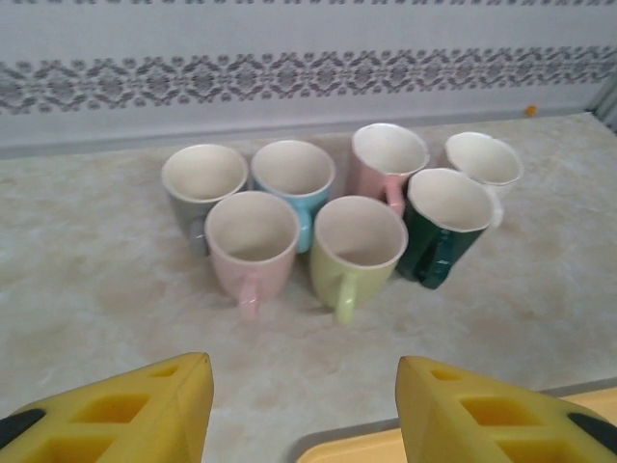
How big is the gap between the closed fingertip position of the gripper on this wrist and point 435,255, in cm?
27.3

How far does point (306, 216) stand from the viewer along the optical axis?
1.159ft

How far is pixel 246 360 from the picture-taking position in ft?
1.178

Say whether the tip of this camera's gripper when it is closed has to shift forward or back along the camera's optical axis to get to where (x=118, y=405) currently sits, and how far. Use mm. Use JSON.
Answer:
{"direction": "back", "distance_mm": 22}

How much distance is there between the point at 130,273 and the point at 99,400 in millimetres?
365

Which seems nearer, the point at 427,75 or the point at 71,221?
the point at 71,221

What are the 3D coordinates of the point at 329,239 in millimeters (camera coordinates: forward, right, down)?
(367, 26, 5)

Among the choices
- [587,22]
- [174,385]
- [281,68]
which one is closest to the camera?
[174,385]

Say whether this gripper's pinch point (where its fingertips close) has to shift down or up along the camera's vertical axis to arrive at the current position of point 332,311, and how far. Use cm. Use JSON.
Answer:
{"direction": "down", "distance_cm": 4.6}

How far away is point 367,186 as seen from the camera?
394 mm

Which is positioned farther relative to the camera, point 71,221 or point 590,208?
point 590,208

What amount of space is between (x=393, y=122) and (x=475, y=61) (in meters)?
0.156

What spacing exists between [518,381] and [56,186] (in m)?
0.568

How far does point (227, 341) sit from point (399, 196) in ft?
0.720

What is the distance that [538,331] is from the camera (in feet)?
1.337

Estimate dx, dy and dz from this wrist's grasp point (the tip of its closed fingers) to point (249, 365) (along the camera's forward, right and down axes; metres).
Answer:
(0.263, -0.051, 0.088)

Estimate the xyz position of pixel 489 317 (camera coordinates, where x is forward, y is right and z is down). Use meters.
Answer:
(0.412, 0.205, 0.091)

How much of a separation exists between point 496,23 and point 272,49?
345 millimetres

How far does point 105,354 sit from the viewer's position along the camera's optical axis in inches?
13.76

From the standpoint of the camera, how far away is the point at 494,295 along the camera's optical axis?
431mm

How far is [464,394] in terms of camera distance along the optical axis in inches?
2.76

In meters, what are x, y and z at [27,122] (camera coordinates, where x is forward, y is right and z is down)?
(0.504, -0.369, -0.151)

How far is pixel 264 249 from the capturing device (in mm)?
390

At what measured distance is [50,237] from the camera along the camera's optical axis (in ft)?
1.388

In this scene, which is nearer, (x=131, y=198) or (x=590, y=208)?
(x=131, y=198)

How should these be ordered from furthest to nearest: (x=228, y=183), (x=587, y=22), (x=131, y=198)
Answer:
1. (x=587, y=22)
2. (x=131, y=198)
3. (x=228, y=183)

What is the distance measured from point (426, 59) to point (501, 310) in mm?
392
